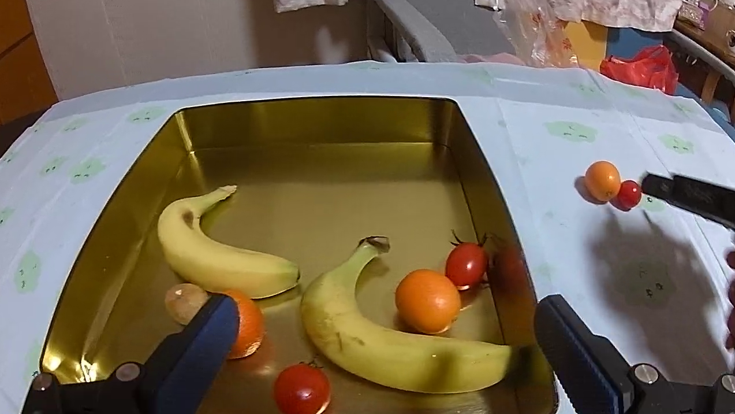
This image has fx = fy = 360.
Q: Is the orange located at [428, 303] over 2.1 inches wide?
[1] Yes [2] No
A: 2
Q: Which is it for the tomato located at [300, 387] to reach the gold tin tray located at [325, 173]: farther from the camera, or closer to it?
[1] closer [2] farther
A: 2
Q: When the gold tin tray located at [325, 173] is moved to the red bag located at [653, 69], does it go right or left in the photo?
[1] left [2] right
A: 2
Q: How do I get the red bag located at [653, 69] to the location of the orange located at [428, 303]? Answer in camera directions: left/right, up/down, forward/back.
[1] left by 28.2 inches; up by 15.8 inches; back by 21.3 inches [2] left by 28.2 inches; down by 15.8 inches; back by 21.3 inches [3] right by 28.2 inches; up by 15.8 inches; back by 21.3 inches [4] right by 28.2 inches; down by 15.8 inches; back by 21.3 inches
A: 2
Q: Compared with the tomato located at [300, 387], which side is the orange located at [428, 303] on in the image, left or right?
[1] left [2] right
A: 2
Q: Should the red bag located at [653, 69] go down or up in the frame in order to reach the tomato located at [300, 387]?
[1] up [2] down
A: 2
